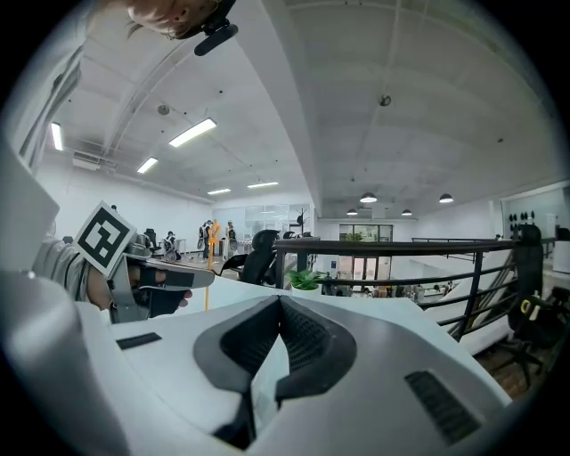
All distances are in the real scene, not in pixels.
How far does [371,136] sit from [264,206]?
4.357 metres

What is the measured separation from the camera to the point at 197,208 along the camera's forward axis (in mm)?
5683

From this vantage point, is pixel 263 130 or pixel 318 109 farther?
pixel 263 130

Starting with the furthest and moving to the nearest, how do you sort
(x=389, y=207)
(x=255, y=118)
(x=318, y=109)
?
1. (x=389, y=207)
2. (x=255, y=118)
3. (x=318, y=109)

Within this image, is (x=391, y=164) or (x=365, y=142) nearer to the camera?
(x=365, y=142)

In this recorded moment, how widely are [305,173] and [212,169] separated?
402.9cm

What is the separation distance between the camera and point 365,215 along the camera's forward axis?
5.576 metres

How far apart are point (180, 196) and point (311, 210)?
18.545ft

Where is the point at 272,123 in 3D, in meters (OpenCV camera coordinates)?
(-0.251, -2.438, 2.610)

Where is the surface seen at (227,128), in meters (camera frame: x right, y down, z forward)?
(-1.337, -2.431, 2.658)

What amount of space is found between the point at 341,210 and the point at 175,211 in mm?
7366

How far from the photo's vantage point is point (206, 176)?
4.989m

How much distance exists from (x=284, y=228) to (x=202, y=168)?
3939mm

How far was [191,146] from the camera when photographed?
3.065 m

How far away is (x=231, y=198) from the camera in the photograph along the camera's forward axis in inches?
228.16

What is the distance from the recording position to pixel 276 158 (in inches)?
160.26

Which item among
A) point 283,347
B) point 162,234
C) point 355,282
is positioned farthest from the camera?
point 162,234

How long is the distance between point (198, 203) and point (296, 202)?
15.069 feet

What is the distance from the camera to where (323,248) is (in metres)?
0.737

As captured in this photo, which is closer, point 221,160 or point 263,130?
point 263,130

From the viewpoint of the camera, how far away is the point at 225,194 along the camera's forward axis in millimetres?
5877

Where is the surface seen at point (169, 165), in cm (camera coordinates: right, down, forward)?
(-408.8, -232.0, 371.8)

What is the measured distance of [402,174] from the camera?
12.371 feet
